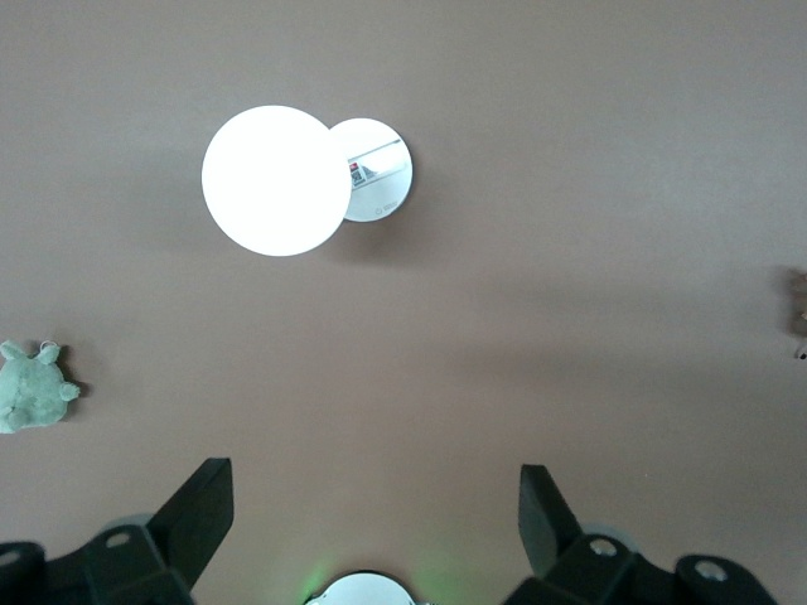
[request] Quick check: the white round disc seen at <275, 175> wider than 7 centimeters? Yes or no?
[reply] yes
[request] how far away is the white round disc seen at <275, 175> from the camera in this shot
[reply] 387 millimeters
